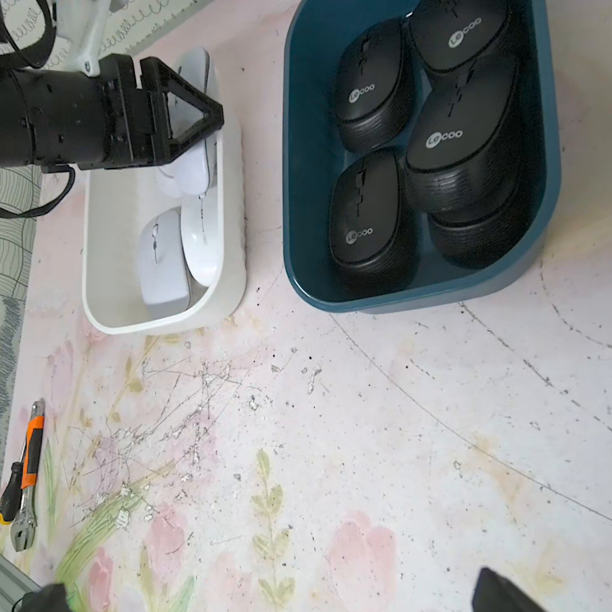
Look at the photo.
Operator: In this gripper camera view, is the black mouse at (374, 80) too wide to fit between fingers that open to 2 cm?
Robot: yes
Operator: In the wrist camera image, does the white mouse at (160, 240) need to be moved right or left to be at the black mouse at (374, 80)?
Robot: right
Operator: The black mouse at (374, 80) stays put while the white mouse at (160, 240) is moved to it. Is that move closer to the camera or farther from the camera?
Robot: closer
